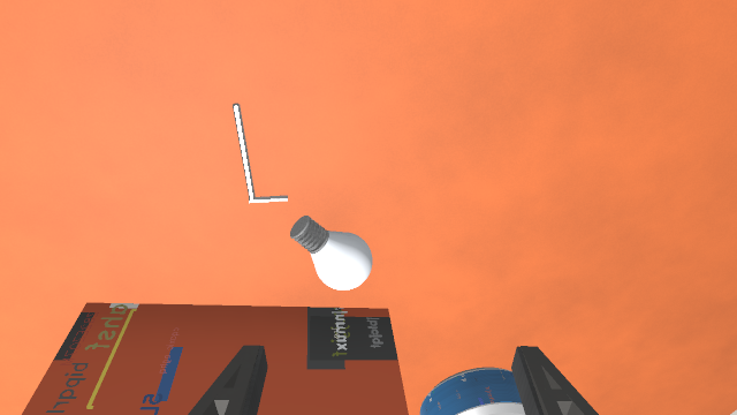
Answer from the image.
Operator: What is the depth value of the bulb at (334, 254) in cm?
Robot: 21.7
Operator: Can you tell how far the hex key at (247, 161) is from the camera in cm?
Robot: 20.9
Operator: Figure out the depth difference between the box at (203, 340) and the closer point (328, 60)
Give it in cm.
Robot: 4.6
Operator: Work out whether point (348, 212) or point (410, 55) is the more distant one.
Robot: point (348, 212)
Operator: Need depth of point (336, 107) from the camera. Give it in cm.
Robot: 20.2
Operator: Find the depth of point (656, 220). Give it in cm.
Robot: 25.9
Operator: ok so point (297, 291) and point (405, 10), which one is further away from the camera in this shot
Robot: point (297, 291)
